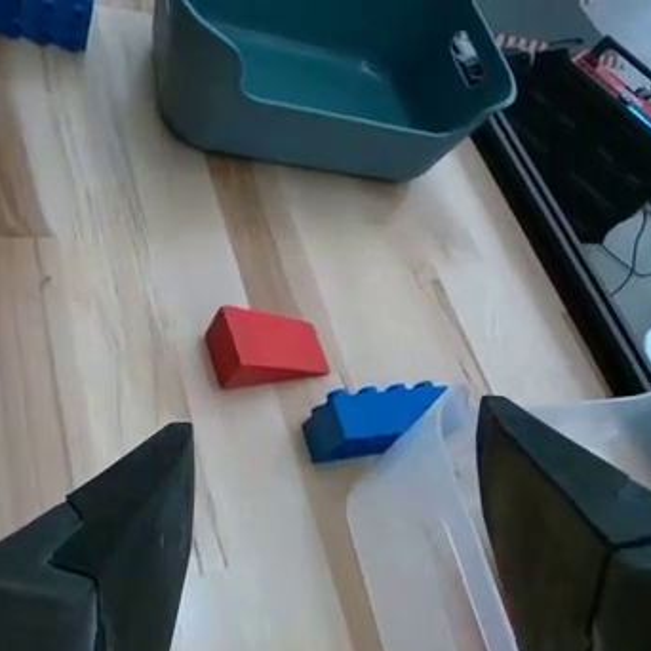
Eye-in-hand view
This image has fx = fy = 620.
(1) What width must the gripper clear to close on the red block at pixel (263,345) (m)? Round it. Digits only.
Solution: 0.03
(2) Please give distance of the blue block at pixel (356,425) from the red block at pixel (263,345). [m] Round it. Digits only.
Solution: 0.05
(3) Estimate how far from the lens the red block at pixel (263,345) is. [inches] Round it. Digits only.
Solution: 11
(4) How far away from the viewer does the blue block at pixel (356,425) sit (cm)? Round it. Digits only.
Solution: 26
